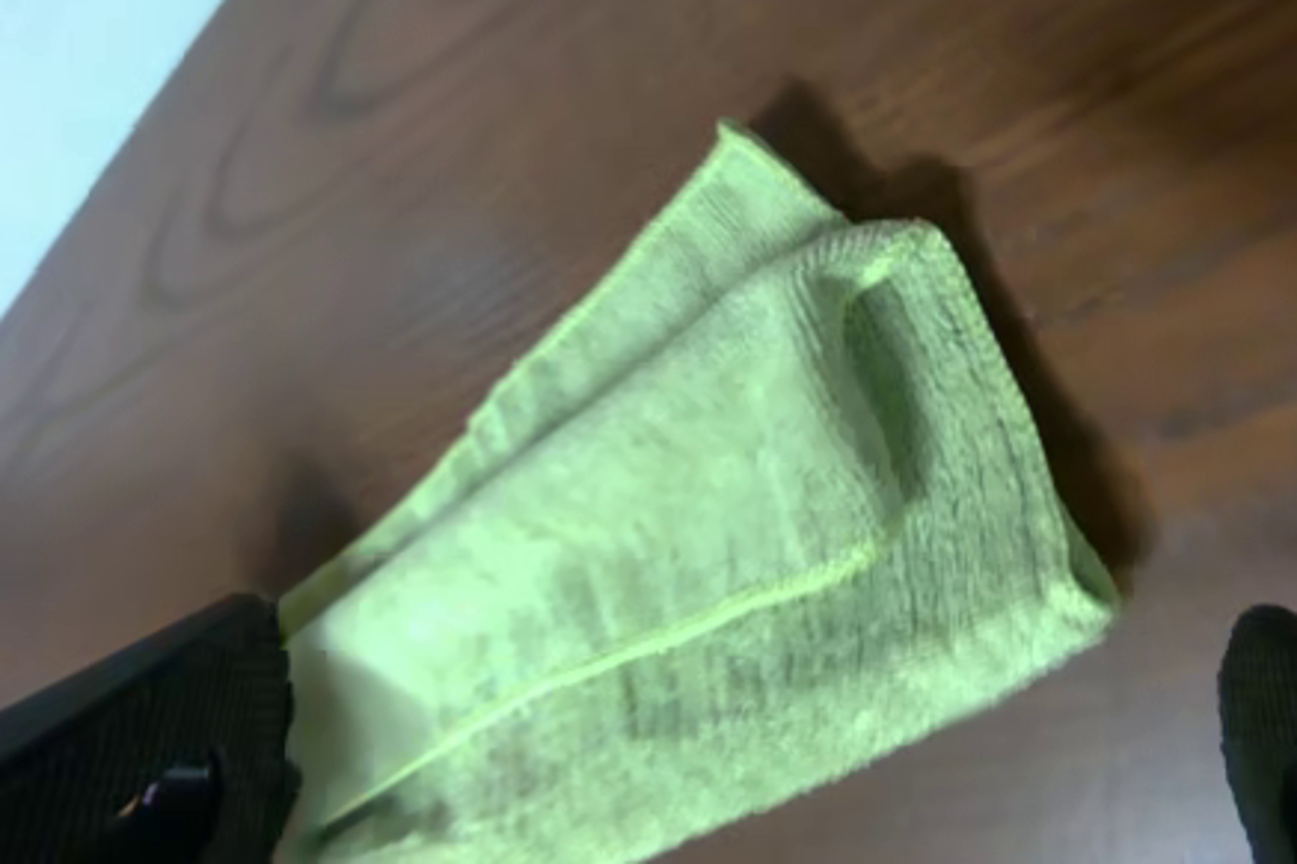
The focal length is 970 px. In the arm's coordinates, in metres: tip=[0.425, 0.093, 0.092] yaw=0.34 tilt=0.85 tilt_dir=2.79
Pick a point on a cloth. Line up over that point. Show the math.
Cloth: pixel (731, 565)
Spot straight below the gripper: (1093, 564)
Gap right in the image ≈ -0.080 m
Gap up in the image ≈ -0.009 m
Image right, in the arm's axes = (cos(yaw), sin(yaw)) = (cos(0.34), sin(0.34)) = (0.943, 0.333)
Image up, in the arm's axes = (-sin(yaw), cos(yaw)) = (-0.333, 0.943)
Move = gap right * image right + gap up * image up = -0.080 * (0.943, 0.333) + (-0.009) * (-0.333, 0.943) = (-0.072, -0.035) m
Target = tip + move = (0.425, 0.093) + (-0.072, -0.035) = (0.353, 0.058) m
Length of the move = sqrt((-0.072)^2 + (-0.035)^2) = 0.080 m
Lined up to begin with (within 0.02 m)? 0.080 >= 0.02, so no
